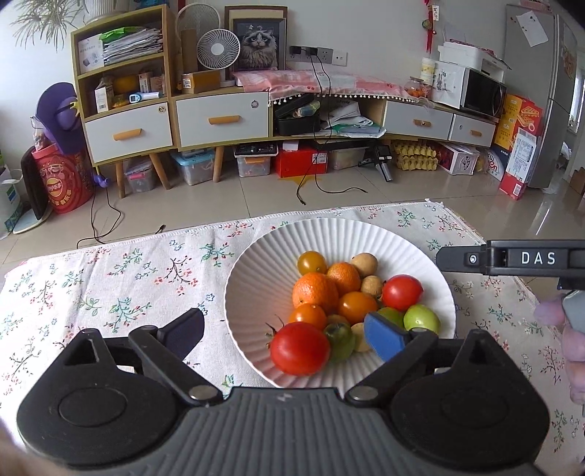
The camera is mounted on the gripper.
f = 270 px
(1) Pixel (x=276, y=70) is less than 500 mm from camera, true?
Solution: no
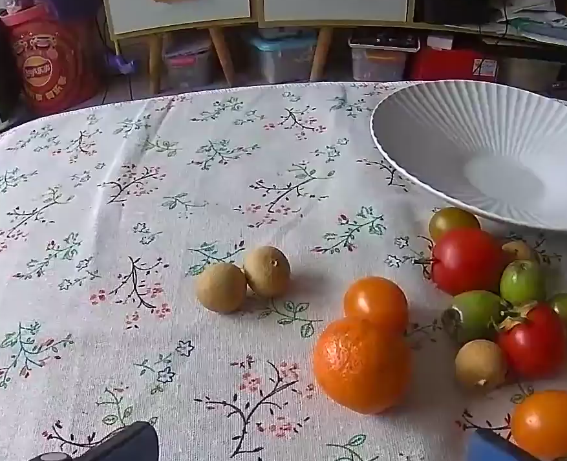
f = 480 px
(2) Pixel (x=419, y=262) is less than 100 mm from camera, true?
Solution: no
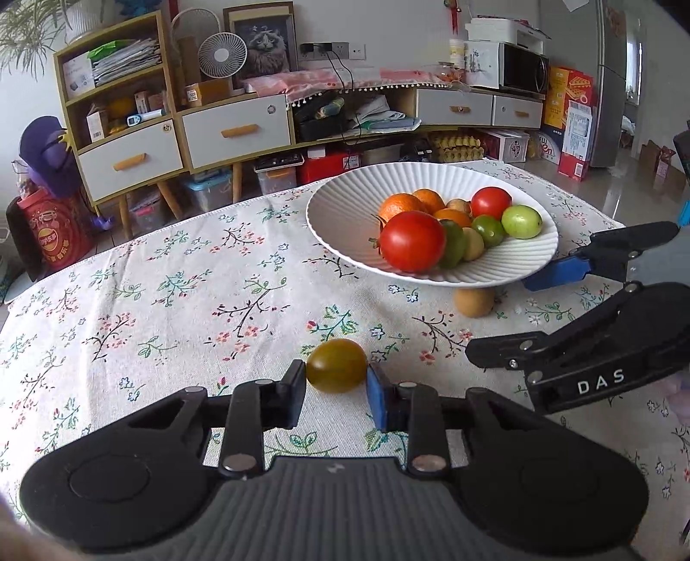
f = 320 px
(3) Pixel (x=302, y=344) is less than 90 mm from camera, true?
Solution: no
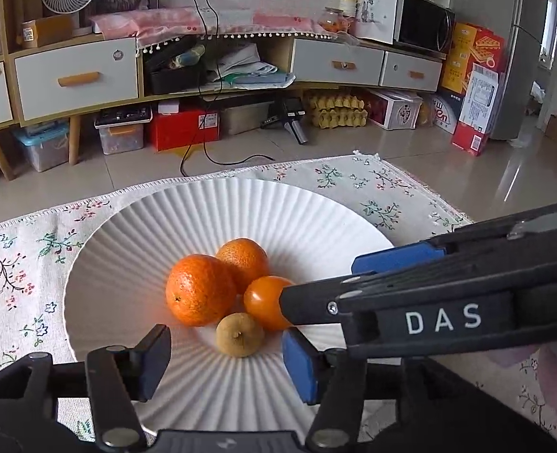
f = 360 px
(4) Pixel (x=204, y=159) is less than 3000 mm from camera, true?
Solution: yes
